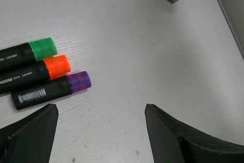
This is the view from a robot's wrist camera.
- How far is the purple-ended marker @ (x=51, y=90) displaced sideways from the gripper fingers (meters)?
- 0.068 m to the left
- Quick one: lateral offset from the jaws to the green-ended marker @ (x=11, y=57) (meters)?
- 0.112 m to the left
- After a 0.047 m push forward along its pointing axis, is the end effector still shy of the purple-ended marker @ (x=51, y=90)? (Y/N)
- Y
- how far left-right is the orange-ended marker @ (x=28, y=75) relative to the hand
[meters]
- 0.094 m to the left
